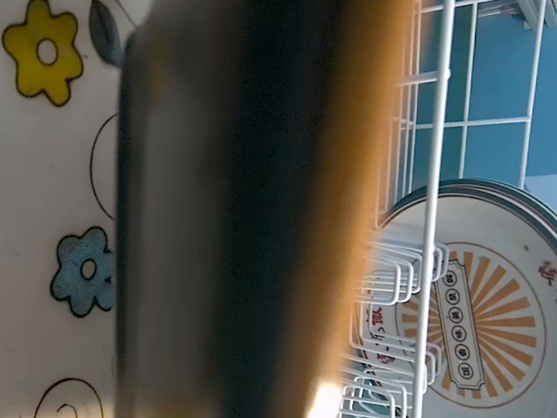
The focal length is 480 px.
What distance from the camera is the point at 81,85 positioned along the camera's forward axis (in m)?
0.183

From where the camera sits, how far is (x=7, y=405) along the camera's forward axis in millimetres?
154

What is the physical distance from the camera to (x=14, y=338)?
0.515 ft

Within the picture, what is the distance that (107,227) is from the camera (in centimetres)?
19.6

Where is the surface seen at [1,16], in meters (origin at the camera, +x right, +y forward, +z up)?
(-0.094, 0.152, 0.061)

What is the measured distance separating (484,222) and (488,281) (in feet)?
0.137

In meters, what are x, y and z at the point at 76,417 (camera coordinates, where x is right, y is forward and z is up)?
(-0.083, 0.181, -0.081)

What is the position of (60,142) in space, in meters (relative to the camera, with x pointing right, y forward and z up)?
(-0.084, 0.175, 0.024)

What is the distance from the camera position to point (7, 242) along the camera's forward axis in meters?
0.155

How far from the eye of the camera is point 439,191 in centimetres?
43.4

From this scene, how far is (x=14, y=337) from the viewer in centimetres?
15.7

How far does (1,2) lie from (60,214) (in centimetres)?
7.2

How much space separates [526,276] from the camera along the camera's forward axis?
1.313ft

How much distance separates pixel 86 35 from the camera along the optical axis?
0.604 feet
